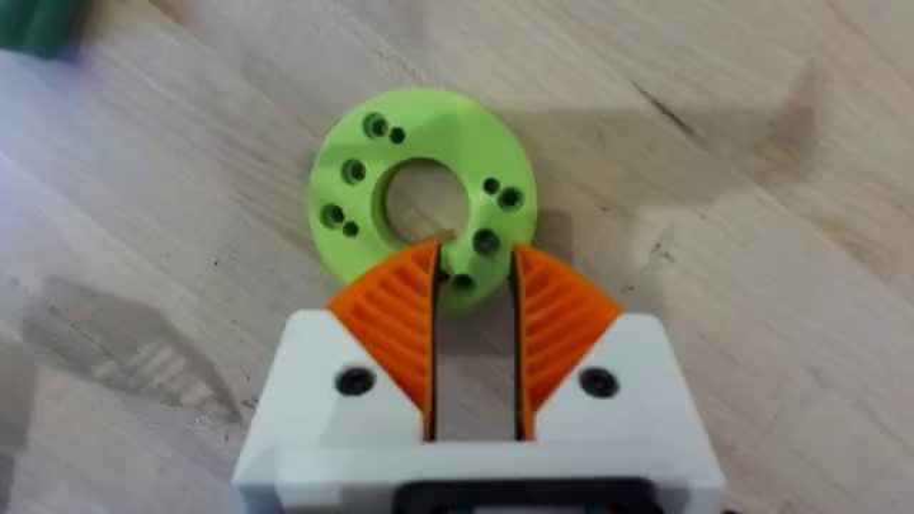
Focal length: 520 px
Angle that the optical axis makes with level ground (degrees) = 79
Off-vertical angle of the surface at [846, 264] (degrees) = 90
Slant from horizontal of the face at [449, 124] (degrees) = 3
